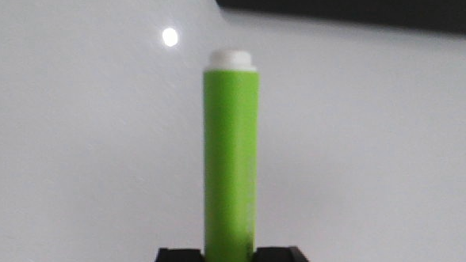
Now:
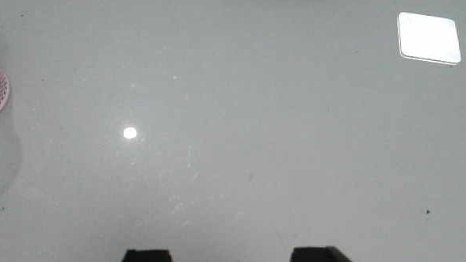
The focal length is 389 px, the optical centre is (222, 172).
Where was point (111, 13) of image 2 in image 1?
[90, 143]
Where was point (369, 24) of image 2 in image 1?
out of view
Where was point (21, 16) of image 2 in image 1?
out of view
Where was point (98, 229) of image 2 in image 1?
out of view
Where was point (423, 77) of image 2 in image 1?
out of view
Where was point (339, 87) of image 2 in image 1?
out of view
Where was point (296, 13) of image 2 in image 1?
[423, 115]
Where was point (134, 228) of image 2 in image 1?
out of view
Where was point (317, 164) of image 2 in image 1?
out of view
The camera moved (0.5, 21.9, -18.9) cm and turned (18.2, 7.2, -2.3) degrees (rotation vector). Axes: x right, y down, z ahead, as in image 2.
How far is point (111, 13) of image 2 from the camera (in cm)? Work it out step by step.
Match in image 1: (90, 143)
Lens distortion: small
With the camera's turn undone = (90, 143) rotated by (-18.2, -7.2, 2.3) degrees = (27, 264)
Parallax in y = 264 - 13 = 251 px
Pixels from centre = 264 - 172 = 92 px
Depth = (focal length * move down - pixels from centre * move ahead) / parallax = (389 * 21.9 - 92 * (-18.9)) / 251 = (8519.1 - (-1738.8)) / 251 = 10257.9 / 251 = 40.9 cm
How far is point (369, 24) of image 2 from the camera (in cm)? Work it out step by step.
Match in image 1: out of view, so can't triangulate
Depth ~ 42.5 cm
